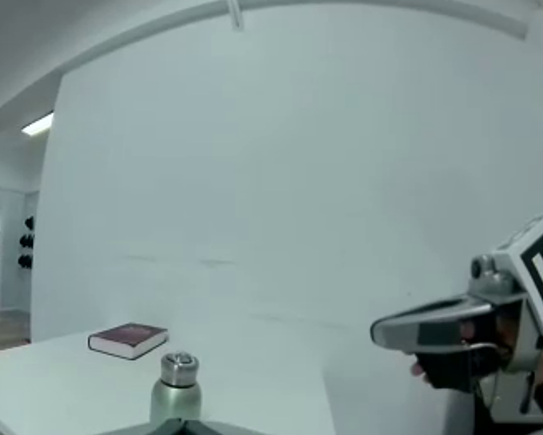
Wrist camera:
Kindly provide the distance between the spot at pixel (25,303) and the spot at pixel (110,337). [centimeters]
around 463.7 centimeters
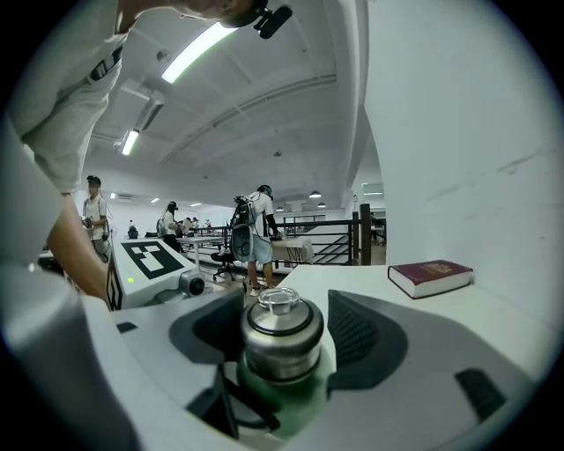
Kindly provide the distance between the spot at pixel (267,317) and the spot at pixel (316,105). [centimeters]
around 355.1 centimeters
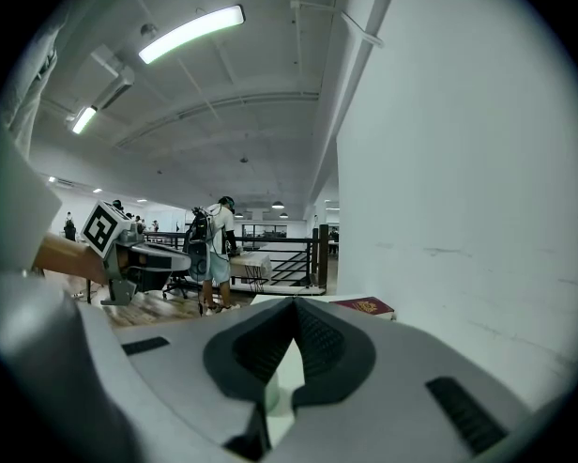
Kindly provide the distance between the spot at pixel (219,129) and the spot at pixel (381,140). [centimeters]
around 358.0 centimeters
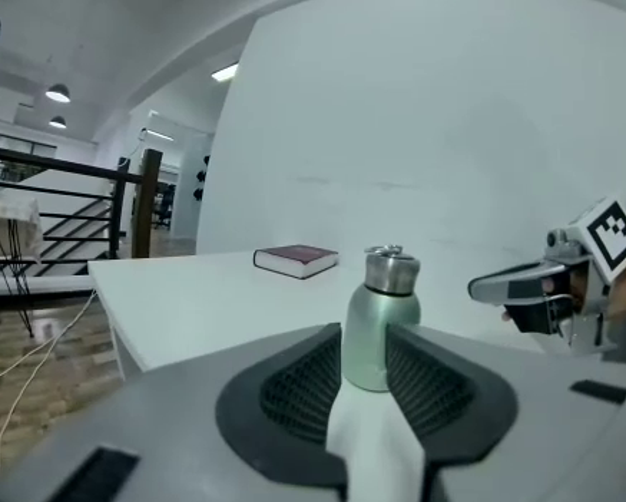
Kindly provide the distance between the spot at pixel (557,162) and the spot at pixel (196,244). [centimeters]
around 161.2 centimeters
